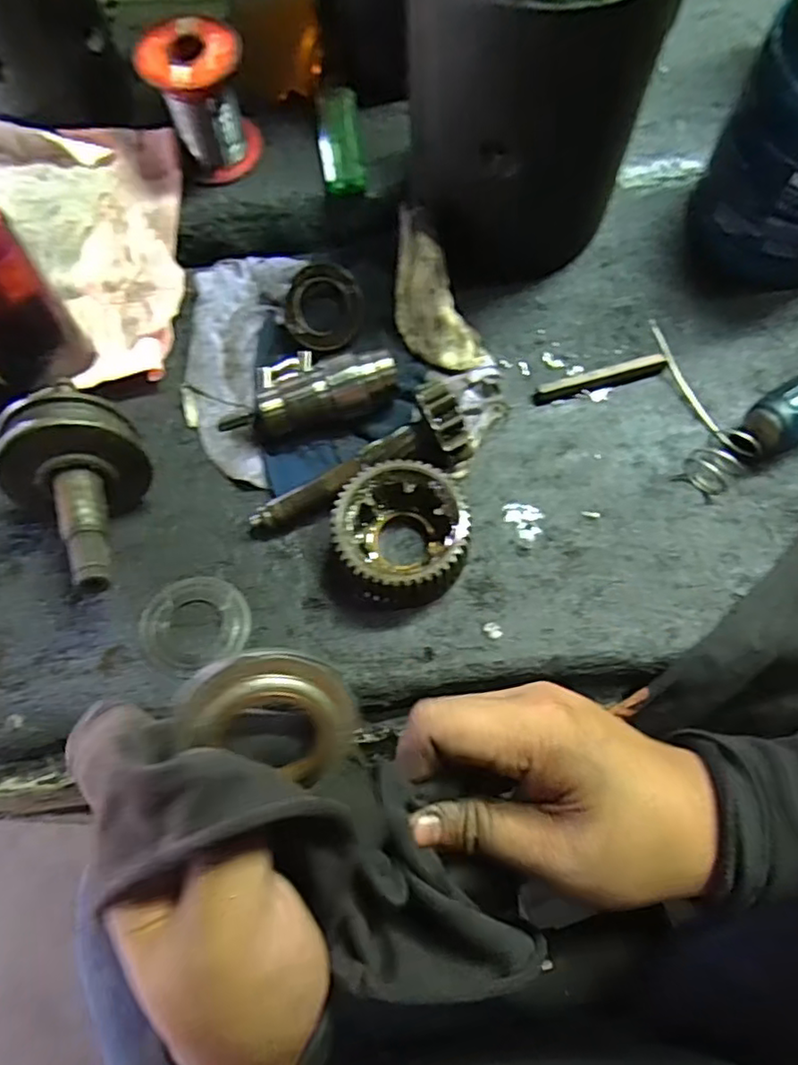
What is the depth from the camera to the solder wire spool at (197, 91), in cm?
35.2
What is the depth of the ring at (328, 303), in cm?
31.6
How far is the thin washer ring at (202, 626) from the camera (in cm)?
29.7
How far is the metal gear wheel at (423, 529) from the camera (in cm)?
29.1
